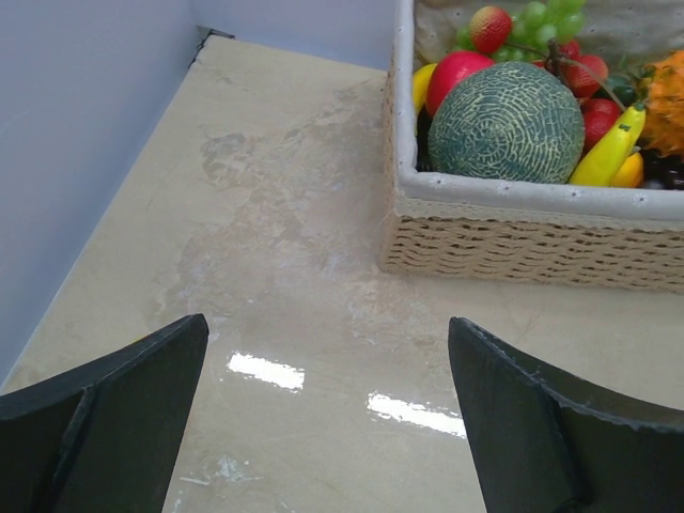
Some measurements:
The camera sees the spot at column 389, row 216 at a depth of three hundred fifty-nine millimetres.
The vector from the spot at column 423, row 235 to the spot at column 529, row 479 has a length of two hundred ninety-six millimetres.
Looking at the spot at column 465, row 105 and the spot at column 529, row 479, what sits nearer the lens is the spot at column 529, row 479.
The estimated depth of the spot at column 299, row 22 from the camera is five hundred sixty-three millimetres.
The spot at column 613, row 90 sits four hundred thirteen millimetres from the camera.
